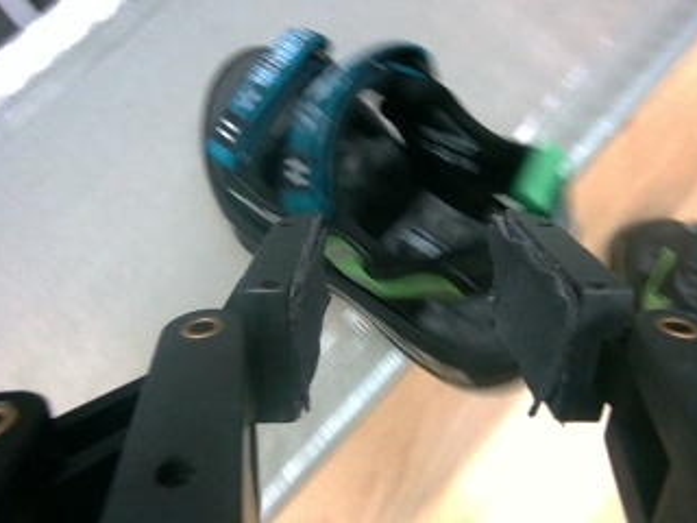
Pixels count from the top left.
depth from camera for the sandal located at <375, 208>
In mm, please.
183 mm
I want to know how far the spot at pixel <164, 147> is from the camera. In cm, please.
24.5 cm
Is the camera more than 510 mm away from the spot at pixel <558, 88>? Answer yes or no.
no
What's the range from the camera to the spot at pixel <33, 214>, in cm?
24.2 cm
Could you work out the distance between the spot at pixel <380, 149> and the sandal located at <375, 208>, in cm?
2.4 cm
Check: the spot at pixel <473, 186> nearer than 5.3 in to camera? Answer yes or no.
no
